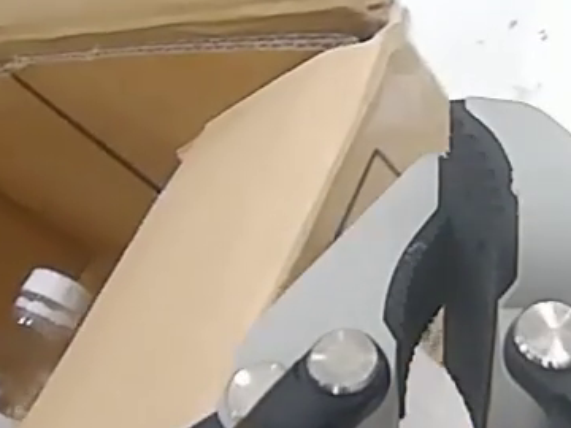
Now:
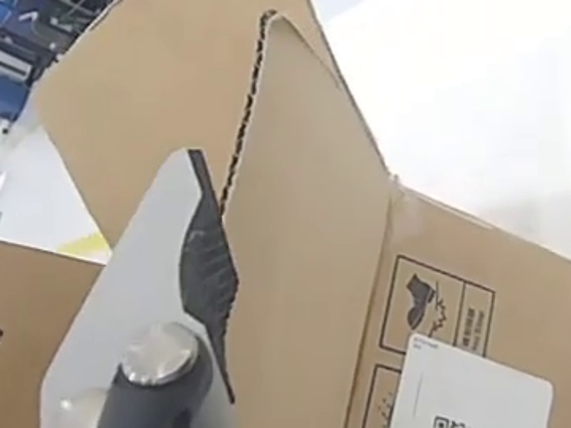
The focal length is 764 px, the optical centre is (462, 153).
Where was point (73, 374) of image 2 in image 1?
moved
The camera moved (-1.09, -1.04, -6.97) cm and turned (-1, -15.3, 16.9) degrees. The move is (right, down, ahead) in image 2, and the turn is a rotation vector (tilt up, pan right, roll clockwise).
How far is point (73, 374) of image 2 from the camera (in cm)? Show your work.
In image 1: it moved, so can't triangulate
Depth by eye ≈ 9.1 cm
